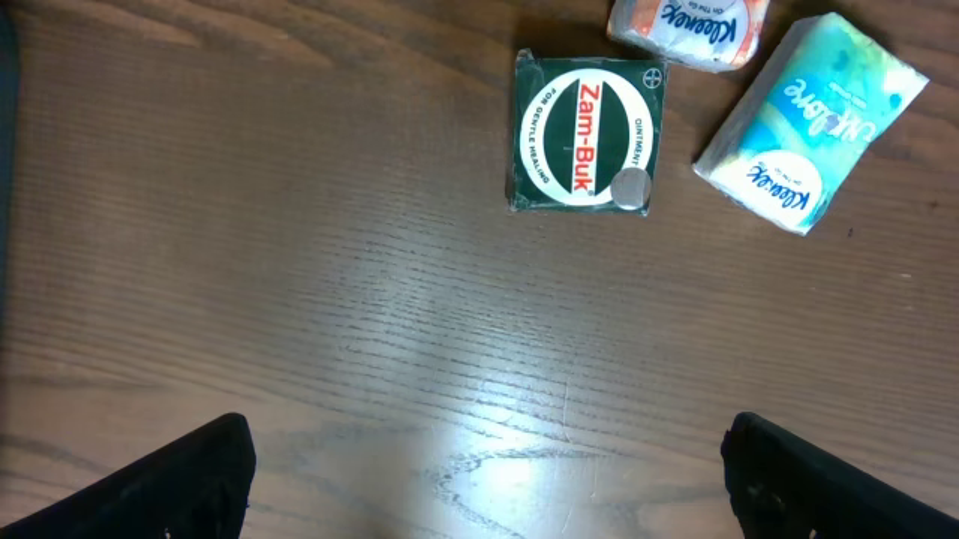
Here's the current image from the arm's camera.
Q: What depth does the camera see the orange-and-white Kleenex tissue packet at?
A: 19cm
Q: From fingertips to the square dark-green Zam-Buk ointment box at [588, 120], what's the distance?
A: 15cm
Q: Does the end effector need a leftward or rightward shift to align with the orange-and-white Kleenex tissue packet?
A: right
